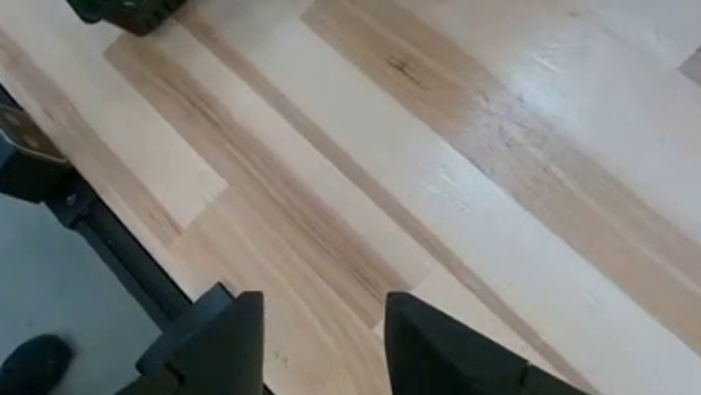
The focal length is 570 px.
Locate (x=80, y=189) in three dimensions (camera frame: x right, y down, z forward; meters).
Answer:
(-0.147, -0.005, 0.297)

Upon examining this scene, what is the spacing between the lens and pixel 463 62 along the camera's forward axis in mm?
290

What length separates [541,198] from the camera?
10.76 inches

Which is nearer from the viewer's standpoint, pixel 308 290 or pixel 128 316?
pixel 308 290

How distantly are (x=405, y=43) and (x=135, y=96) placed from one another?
0.148 metres

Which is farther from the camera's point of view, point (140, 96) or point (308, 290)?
point (140, 96)

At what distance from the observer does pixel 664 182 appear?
0.883 feet

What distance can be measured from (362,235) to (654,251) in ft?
0.407

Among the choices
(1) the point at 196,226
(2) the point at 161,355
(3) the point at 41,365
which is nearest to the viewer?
(2) the point at 161,355

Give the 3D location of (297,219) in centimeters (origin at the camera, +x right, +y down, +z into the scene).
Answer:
(-2.7, 1.1, 28.3)

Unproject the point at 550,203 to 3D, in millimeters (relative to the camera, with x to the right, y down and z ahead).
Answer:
(88, 3, 272)

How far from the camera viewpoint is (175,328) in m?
0.268

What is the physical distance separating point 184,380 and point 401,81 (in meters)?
0.242

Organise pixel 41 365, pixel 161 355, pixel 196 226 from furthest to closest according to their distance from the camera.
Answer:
pixel 41 365 → pixel 196 226 → pixel 161 355

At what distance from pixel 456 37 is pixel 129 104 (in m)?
0.175

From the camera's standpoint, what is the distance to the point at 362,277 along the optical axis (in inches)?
10.79

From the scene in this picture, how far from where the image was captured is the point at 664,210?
267mm

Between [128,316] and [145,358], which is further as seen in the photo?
[128,316]

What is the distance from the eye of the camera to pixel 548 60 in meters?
0.286

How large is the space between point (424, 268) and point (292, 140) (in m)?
0.091

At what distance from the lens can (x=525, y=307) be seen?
0.264m

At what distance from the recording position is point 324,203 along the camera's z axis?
0.284m

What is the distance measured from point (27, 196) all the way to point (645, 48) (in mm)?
305
